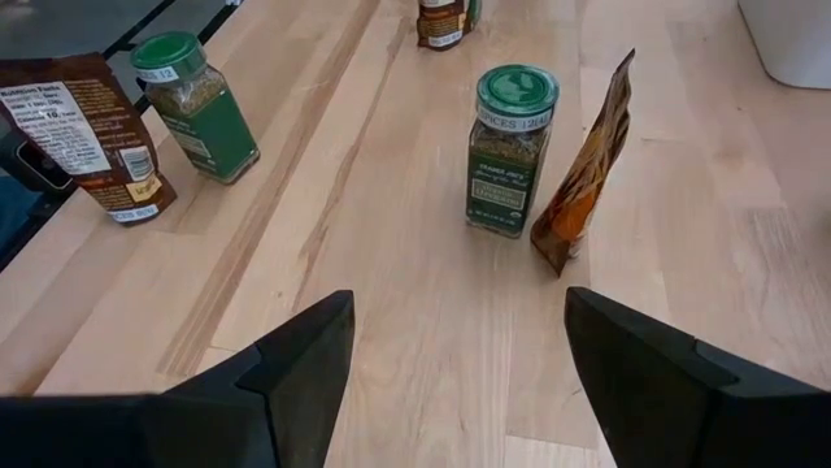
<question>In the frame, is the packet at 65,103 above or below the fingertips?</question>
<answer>above</answer>
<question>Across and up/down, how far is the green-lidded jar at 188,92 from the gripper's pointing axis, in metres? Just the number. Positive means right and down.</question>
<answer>-0.166, -0.047</answer>
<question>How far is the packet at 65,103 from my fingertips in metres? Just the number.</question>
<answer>0.302</answer>
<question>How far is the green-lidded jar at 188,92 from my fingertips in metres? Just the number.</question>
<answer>0.266</answer>
